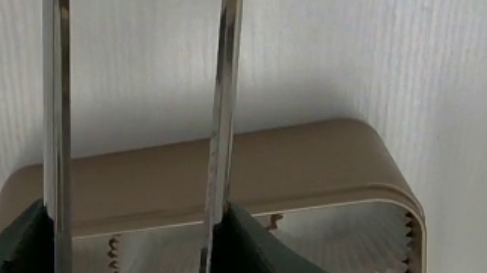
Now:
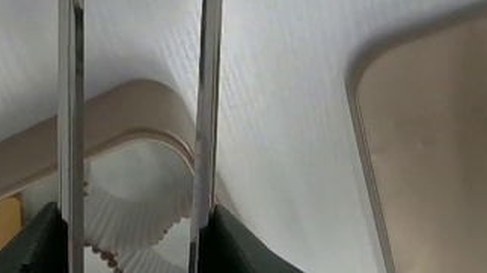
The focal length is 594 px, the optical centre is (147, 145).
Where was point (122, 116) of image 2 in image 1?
[353, 158]
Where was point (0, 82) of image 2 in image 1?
[209, 79]
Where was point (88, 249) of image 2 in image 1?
out of view
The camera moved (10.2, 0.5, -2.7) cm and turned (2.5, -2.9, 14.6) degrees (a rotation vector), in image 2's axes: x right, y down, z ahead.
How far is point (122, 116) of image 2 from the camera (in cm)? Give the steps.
Same point in image 1: (353, 158)
Lens distortion: small
With the camera's turn undone = (353, 158) rotated by (-2.5, 2.9, -14.6) degrees = (387, 127)
Disparity in x = 387 − 122 = 265 px
Pixels from centre = 387 − 147 = 240 px
Depth = (focal length × move right − pixels from centre × move ahead) ÷ disparity = (594 × 10.2 − 240 × (-2.7)) ÷ 265 = (6058.8 − (-648)) ÷ 265 = 6706.8 ÷ 265 = 25.3 cm
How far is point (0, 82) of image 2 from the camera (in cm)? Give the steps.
Same point in image 1: (209, 79)
Lens distortion: small
With the camera's turn undone = (209, 79) rotated by (-2.5, 2.9, -14.6) degrees = (223, 87)
Disparity in x = 223 − 0 = 223 px
Pixels from centre = 223 − 147 = 76 px
Depth = (focal length × move right − pixels from centre × move ahead) ÷ disparity = (594 × 10.2 − 76 × (-2.7)) ÷ 223 = (6058.8 − (-205.2)) ÷ 223 = 6264 ÷ 223 = 28.1 cm
